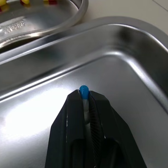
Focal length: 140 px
The z-distance from the camera to the surface at (160, 111) is 10.7 centimetres.
The depth of the blue-white capsule at (83, 91) is 9.6 centimetres.
From where the picture was taken, the surface at (76, 98) is about 8.2 centimetres away.
Straight-line distance, the blue-white capsule at (83, 91) to the surface at (108, 87): 3.0 centimetres.
